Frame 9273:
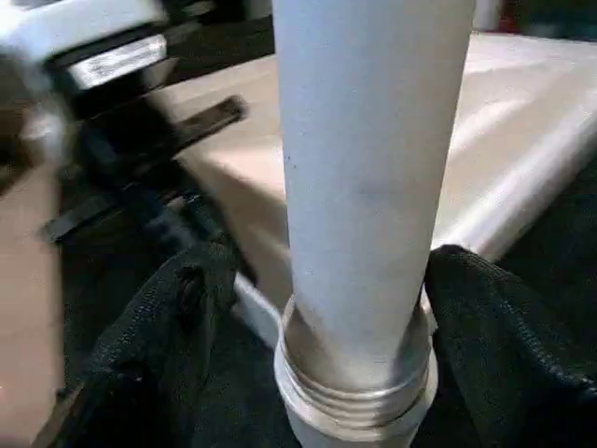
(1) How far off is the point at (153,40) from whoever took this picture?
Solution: The depth of the point at (153,40) is 14.7 cm.
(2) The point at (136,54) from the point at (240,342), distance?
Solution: The point at (240,342) lies at a distance from the point at (136,54) of about 13.7 cm.
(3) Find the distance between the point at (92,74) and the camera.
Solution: The photo places the point at (92,74) at a depth of 13.9 cm.
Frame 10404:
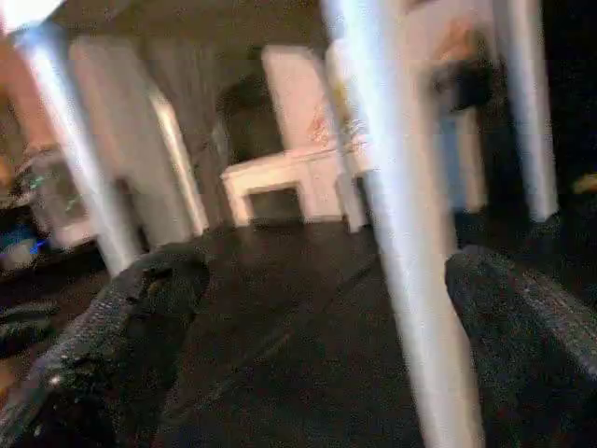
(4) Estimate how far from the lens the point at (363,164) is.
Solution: The point at (363,164) appears at a camera distance of 84.5 cm.
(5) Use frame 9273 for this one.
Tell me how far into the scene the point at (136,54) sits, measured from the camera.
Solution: From the lens, the point at (136,54) is about 14.4 cm away.
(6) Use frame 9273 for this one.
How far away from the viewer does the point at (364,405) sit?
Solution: The estimated depth of the point at (364,405) from the camera is 9.5 cm.
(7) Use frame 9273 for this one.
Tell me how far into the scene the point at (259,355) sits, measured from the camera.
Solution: The distance from the camera to the point at (259,355) is 17.9 cm.
